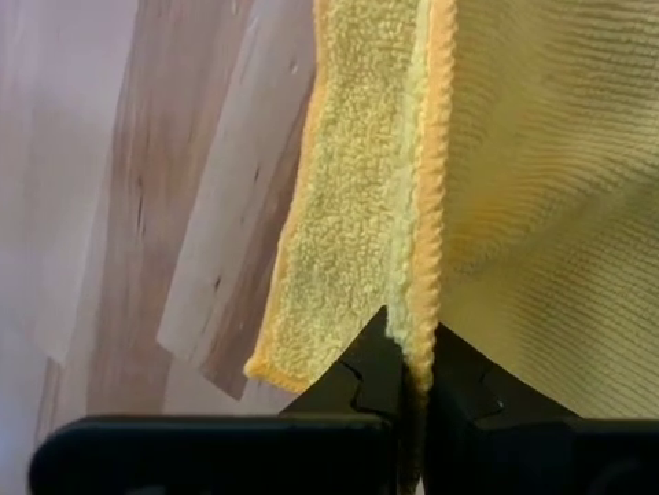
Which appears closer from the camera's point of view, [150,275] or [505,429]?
[505,429]

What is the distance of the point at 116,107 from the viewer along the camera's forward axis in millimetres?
170

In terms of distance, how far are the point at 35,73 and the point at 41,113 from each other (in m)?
0.015

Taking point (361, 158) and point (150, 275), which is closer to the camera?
point (361, 158)

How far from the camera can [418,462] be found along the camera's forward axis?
0.077 metres

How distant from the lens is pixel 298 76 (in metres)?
0.136

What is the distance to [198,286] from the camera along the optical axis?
0.171m

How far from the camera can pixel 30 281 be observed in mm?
215

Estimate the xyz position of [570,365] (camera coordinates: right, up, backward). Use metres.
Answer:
(0.064, -0.031, -0.112)

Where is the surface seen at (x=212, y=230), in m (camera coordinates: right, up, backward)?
(-0.041, 0.006, -0.163)

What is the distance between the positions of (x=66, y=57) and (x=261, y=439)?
0.622ft

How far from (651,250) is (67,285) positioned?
21.9cm

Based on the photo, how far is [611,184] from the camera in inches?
3.98

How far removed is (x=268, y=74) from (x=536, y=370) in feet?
0.386

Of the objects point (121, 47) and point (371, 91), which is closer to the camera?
point (371, 91)

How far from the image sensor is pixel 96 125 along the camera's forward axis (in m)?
0.176

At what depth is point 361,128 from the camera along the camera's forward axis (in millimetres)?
128

